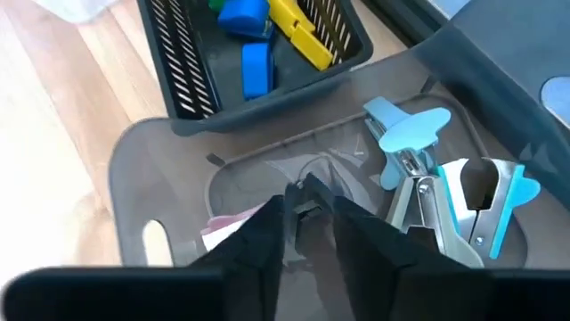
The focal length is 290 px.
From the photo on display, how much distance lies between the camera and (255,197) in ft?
0.625

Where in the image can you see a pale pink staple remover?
(233, 226)

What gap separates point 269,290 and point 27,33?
1.049 feet

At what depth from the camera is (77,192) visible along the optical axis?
21.3 centimetres

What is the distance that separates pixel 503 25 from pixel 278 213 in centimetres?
12.7

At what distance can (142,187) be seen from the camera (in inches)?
5.17

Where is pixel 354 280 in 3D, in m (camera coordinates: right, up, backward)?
(0.020, -0.035, -0.084)

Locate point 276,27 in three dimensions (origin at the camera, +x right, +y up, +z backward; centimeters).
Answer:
(-0.6, 9.8, -21.5)

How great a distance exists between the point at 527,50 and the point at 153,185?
17.9cm

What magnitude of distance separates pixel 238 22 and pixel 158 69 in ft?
0.229

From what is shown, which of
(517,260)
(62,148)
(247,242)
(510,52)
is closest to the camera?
(247,242)

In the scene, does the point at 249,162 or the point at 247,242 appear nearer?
the point at 247,242

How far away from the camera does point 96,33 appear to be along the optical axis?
0.789ft

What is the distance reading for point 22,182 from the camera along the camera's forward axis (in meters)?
0.221

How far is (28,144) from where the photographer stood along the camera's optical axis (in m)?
0.228

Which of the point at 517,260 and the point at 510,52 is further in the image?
the point at 517,260

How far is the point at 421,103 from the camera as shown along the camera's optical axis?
0.182 metres

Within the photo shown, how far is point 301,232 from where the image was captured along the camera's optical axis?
0.574 ft
